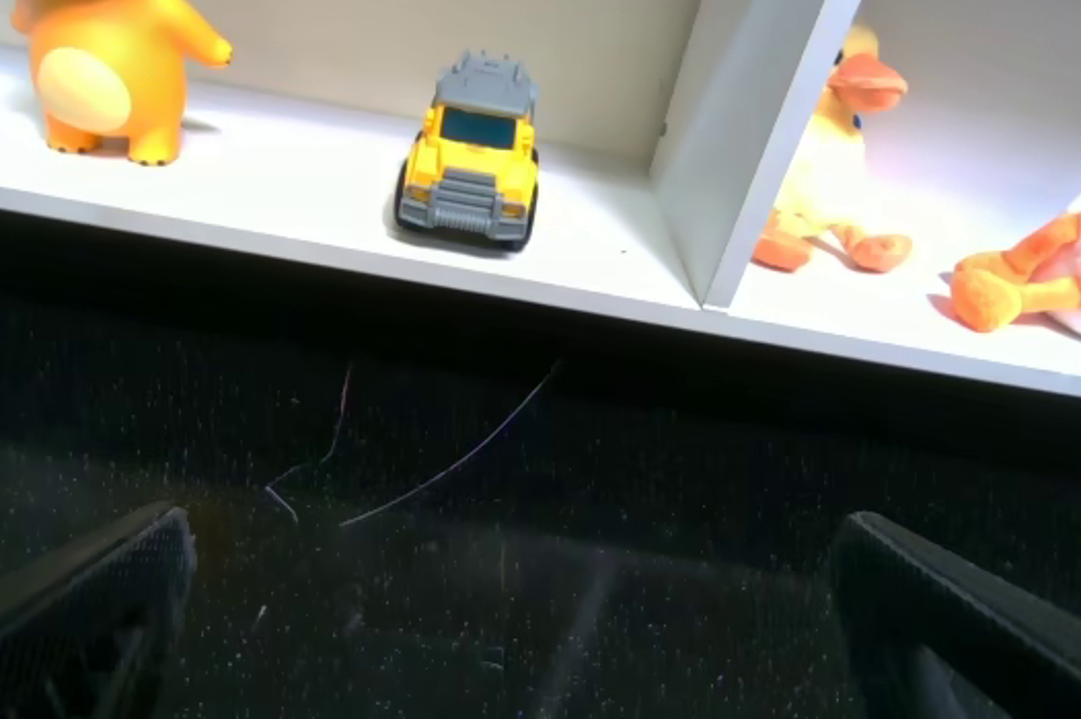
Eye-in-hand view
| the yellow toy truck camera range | 0.282 m. |
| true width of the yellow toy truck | 0.053 m. |
